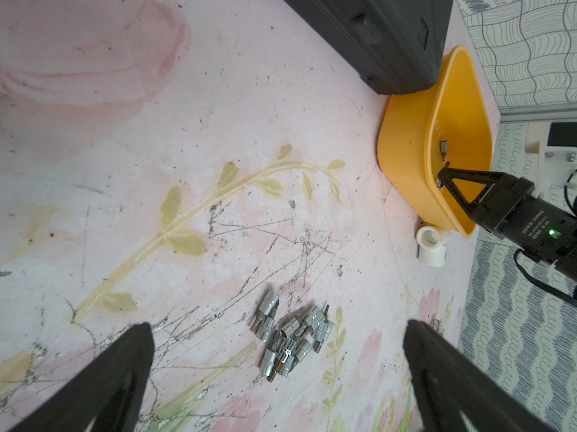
Q: Gripper-to-black case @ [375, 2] alignment offset, please. In centimetres, please. Reply in plain English.
A: About 6.8 cm to the right and 11.1 cm up.
Q: How far must you still advance to be level with the black case? In centimetres, please. Reply in plain English.
A: Still 16.2 cm.
